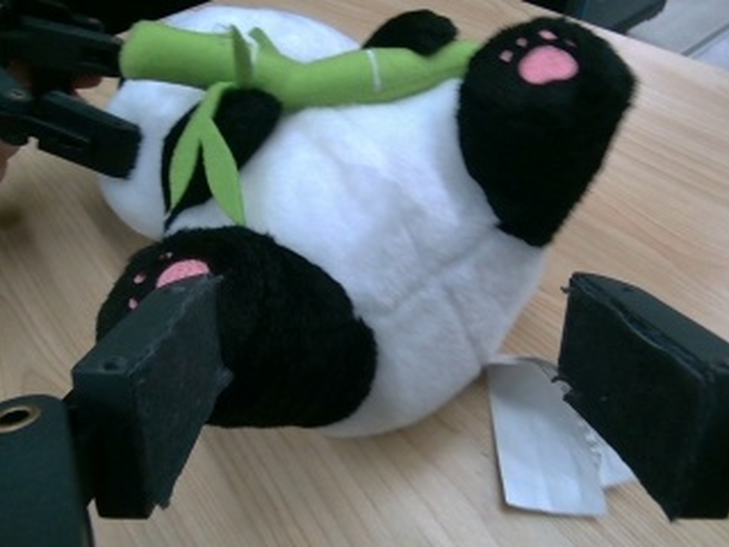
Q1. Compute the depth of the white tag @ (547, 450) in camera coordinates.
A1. Approx. 19.1 cm.

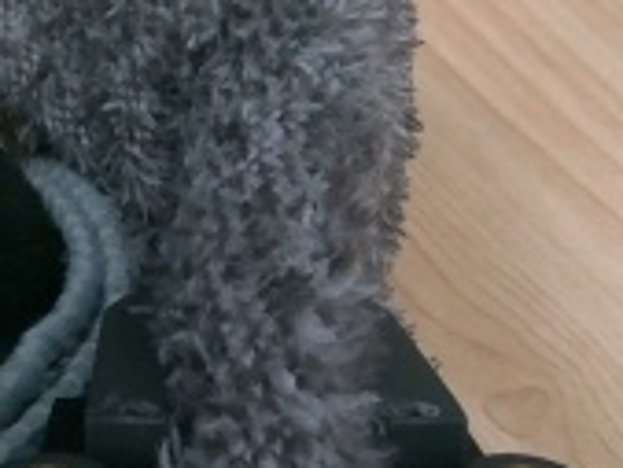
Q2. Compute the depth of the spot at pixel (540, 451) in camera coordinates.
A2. Approx. 18.1 cm.

